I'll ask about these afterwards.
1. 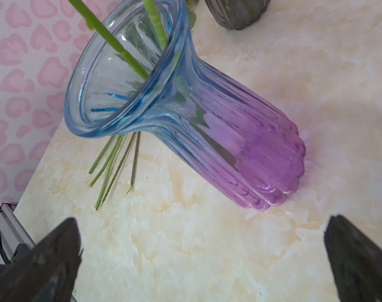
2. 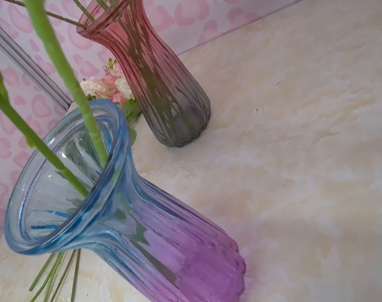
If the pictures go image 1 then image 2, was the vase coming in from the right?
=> Yes.
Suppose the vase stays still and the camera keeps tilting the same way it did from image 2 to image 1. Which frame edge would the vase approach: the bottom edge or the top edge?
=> The top edge.
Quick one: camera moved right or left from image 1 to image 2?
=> Right.
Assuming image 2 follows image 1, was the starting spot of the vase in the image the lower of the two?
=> No.
